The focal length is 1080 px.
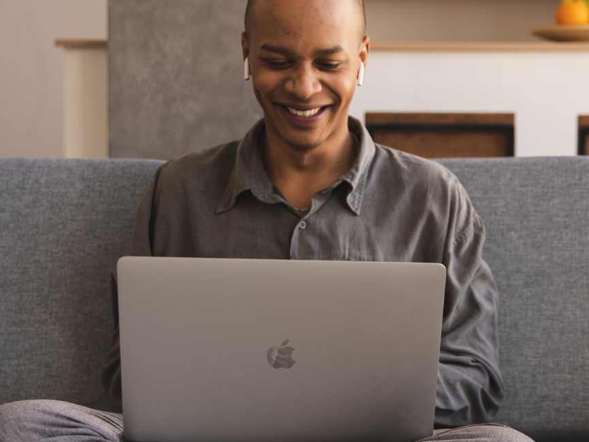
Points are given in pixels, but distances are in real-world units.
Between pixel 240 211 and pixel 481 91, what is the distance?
6.80ft

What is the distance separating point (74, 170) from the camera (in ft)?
5.78

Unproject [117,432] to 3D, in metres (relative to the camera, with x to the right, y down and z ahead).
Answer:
(-0.21, 0.26, 1.35)

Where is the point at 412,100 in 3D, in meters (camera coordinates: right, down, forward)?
(0.38, -0.39, 3.51)

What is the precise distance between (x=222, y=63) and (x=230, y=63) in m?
0.02

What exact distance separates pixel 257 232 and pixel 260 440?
0.37 metres

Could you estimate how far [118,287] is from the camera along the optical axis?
124 cm

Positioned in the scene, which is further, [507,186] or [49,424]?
[507,186]

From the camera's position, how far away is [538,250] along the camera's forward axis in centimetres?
166

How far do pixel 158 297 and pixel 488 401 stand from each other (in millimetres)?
528

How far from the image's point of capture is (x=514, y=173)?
5.58ft

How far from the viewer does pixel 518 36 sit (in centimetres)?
513

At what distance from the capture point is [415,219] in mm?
1539

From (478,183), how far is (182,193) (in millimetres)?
467

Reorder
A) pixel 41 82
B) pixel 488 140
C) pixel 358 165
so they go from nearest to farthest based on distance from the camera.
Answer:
1. pixel 358 165
2. pixel 488 140
3. pixel 41 82

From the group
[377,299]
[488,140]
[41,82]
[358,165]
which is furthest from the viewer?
[41,82]

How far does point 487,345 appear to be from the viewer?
4.92 feet

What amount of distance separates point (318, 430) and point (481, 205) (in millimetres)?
573

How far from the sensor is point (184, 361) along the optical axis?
1247mm

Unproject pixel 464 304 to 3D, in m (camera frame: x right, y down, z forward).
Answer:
(0.24, 0.12, 1.51)

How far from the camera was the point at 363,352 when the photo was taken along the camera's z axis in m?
1.22

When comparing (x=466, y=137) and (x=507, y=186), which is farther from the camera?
(x=466, y=137)

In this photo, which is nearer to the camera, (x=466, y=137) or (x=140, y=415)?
(x=140, y=415)
